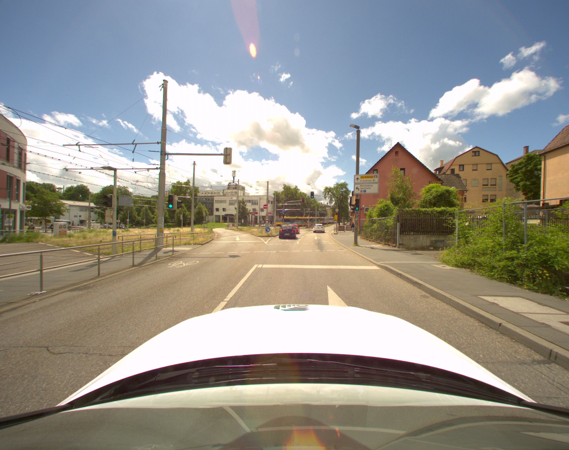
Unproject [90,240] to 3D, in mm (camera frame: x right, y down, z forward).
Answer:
(-16373, 1321, 17573)

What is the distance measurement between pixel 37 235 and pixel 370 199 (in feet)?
102

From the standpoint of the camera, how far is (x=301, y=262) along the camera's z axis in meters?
8.40

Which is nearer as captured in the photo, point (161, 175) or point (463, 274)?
point (463, 274)

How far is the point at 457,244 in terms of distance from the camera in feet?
25.9

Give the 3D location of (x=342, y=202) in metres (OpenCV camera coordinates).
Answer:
(15.63, -6.15, 61.48)

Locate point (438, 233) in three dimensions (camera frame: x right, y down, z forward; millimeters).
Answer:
(9096, 603, 12885)

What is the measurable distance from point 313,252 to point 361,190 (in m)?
6.10

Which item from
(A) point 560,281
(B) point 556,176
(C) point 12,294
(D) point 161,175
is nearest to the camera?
(A) point 560,281

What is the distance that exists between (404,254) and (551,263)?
6.10 meters

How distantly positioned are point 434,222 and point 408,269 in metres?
8.29

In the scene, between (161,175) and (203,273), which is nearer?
(203,273)

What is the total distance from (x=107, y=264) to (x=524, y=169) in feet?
166

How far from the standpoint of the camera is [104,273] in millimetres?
6696

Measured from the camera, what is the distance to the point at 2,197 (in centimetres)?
2247

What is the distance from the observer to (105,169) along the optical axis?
9.34 metres

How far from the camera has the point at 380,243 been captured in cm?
1606

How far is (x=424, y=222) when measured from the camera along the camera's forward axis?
13.3 metres

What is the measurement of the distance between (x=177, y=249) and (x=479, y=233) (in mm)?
14151

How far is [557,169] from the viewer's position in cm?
2816

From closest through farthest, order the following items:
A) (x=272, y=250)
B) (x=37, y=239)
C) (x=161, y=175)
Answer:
1. (x=272, y=250)
2. (x=161, y=175)
3. (x=37, y=239)

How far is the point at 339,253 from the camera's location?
35.8 feet

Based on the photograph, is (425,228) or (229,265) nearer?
(229,265)
